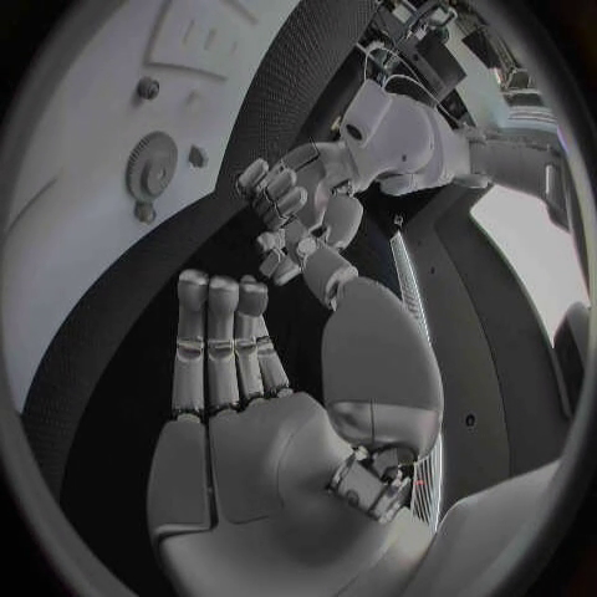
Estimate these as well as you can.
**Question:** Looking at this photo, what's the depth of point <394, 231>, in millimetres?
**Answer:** Approximately 2484 mm.

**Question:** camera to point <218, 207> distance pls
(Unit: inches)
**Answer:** Roughly 13.2 in from the viewpoint.

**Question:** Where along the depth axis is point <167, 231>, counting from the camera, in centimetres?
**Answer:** It's about 20.7 cm away.

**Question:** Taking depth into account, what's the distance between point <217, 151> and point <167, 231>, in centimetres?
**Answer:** About 12.6 cm, straight-line.

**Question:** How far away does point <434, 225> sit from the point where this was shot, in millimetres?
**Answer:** 1799 mm from the camera.

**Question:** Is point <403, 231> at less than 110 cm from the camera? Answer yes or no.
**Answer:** No.

